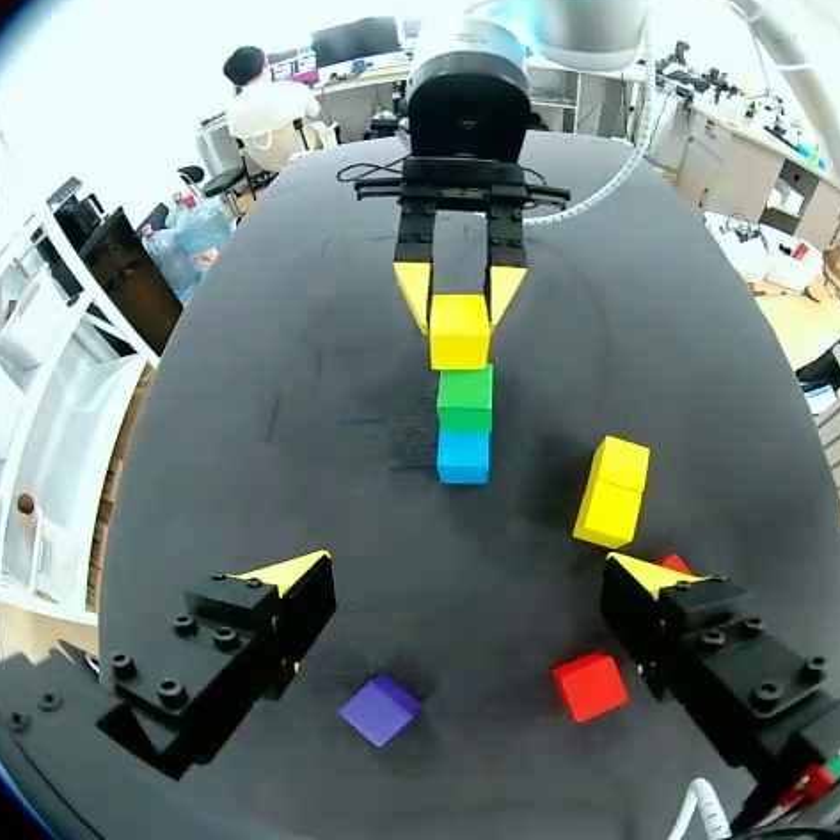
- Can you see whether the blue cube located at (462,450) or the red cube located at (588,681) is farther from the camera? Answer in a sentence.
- Looking at the blue cube located at (462,450) and the red cube located at (588,681), the one further back is the blue cube.
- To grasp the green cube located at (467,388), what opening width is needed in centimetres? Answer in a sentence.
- The physical width of the green cube located at (467,388) comes out to 3.0 cm.
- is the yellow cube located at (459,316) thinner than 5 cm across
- Yes
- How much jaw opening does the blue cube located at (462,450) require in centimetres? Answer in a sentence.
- Measured across, the blue cube located at (462,450) comes to 3.0 cm.
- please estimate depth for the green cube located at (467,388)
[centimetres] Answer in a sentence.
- The range from the camera to the green cube located at (467,388) is 20.6 cm.
